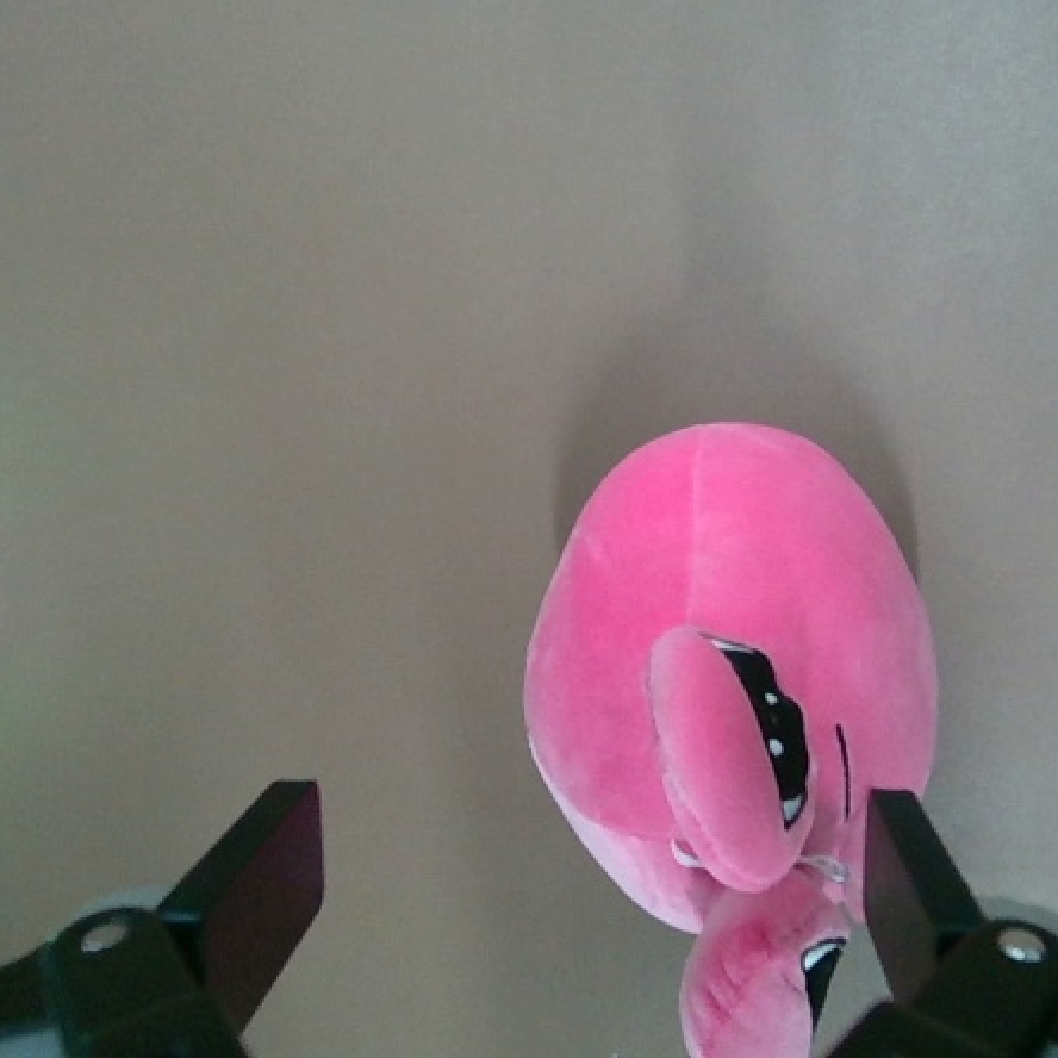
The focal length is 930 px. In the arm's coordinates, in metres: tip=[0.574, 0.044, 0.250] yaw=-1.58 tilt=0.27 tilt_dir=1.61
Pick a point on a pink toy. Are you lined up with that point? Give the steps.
Pink toy: at (732, 675)
Where the gripper would land: (665, 744)
Error right in the picture ≈ 0.012 m
Error up in the picture ≈ 0.010 m
Picture right, in the arm's axes = (cos(yaw), sin(yaw)) = (cos(-1.58), sin(-1.58)) = (-0.009, -1.000)
Picture up, in the arm's axes = (-sin(yaw), cos(yaw)) = (1.000, -0.009)
Move = error right × picture right + error up × picture up = 0.012 × (-0.009, -1.000) + 0.010 × (1.000, -0.009) = (0.010, -0.012) m
New position = tip + move = (0.574, 0.044) + (0.010, -0.012) = (0.584, 0.032) m
Length of the move = √(0.010² + (-0.012)²) = 0.016 m
Lined up (within 0.02 m)? 0.016 < 0.02, so yes
